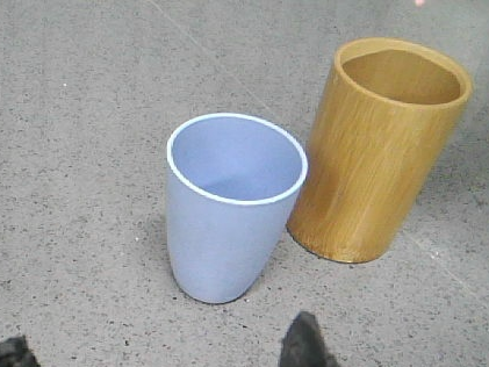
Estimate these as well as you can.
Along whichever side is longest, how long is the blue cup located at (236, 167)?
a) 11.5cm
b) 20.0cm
a)
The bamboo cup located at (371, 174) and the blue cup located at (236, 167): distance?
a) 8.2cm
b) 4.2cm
a)
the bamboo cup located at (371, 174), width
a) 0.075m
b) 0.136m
a)
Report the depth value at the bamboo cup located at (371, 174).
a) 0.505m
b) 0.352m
b)
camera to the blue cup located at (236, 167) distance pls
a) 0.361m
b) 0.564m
a)
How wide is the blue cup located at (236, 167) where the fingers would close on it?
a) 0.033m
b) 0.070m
b)
